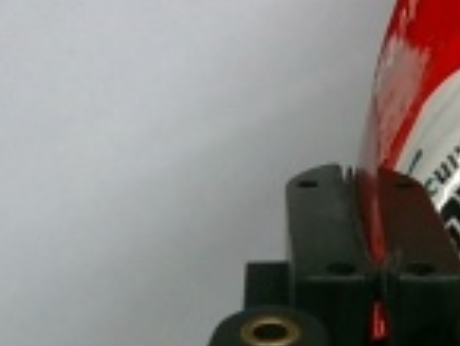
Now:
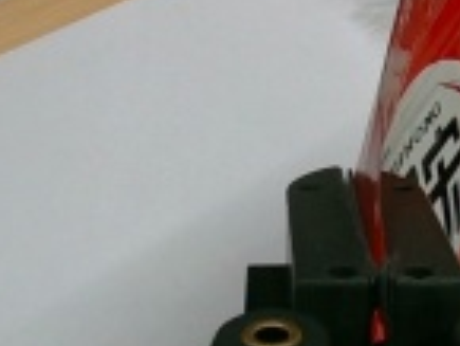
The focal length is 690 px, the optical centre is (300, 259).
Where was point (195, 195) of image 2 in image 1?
hidden
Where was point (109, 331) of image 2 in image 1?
[272, 225]
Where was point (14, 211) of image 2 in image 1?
[112, 4]
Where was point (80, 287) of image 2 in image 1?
[222, 142]
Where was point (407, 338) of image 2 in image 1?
on the gripper
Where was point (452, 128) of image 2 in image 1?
moved
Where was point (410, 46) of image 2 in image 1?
moved
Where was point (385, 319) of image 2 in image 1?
on the gripper
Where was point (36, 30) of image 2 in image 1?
out of view
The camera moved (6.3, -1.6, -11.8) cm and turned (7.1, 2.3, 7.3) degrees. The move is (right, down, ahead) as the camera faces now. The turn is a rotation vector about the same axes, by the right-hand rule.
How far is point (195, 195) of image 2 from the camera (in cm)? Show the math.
In image 1: hidden, so can't triangulate
Depth by eye ≈ 31.0 cm
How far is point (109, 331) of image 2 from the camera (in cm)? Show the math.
In image 1: (272, 225)
Lens distortion: small
With the camera's turn undone = (272, 225) rotated by (-7.1, -2.3, -7.3) degrees = (246, 316)
Disparity in x = 246 - 109 = 137 px
Pixels from centre = 246 - 300 = -54 px
Depth = (focal length * move right - pixels from centre * move ahead) / disparity = (690 * 6.3 - (-54) * (-11.8)) / 137 = (4347 - 637.2) / 137 = 3709.8 / 137 = 27.1 cm
